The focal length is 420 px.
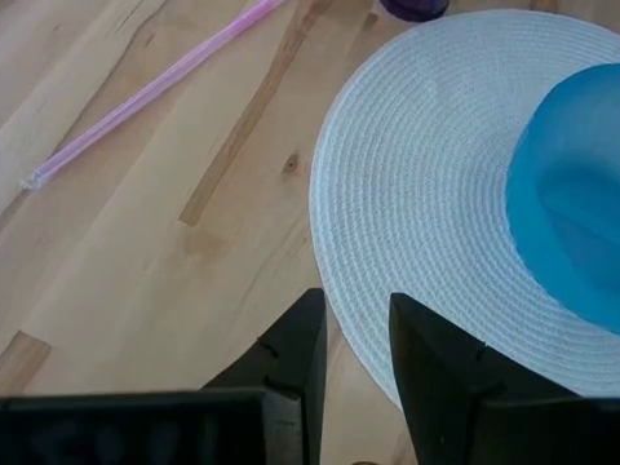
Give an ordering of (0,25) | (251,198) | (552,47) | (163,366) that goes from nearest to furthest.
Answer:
1. (163,366)
2. (251,198)
3. (0,25)
4. (552,47)

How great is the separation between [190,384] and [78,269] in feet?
0.314

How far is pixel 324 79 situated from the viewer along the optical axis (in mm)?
309

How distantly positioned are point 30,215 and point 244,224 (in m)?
0.129

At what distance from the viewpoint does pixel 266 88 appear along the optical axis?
302 mm

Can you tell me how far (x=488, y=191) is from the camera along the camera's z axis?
28.8 cm

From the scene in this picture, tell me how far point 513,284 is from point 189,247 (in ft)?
0.680

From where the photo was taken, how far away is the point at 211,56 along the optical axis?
1.010 feet

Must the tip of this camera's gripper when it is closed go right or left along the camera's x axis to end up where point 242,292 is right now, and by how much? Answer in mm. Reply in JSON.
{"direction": "left", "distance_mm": 55}

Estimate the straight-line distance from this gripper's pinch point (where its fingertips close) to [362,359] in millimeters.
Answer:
146

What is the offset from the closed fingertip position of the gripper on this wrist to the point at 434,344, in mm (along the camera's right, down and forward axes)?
(9, 0, -34)

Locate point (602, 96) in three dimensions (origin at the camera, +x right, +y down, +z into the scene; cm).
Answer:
(18.5, -8.6, 25.7)

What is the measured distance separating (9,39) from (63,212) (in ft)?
0.465

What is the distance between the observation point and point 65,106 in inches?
11.23

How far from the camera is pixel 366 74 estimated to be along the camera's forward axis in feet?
1.022

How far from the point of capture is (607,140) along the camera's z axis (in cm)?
27.9

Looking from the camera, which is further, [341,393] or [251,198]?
[251,198]

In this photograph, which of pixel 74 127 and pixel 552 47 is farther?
pixel 552 47

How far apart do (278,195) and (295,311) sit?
189 millimetres

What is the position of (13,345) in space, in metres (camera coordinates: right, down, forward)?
(-0.163, 0.062, 0.234)

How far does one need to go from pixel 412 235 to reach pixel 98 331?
0.197 m

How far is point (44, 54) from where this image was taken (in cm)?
29.7

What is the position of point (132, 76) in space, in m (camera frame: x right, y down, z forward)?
(-0.124, -0.109, 0.297)

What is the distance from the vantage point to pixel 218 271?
256 mm

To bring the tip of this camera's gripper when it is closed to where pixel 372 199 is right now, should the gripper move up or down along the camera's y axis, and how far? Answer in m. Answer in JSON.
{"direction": "up", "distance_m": 0.042}

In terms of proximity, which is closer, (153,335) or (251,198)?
(153,335)

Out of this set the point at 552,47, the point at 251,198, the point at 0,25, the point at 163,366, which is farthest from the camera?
the point at 552,47
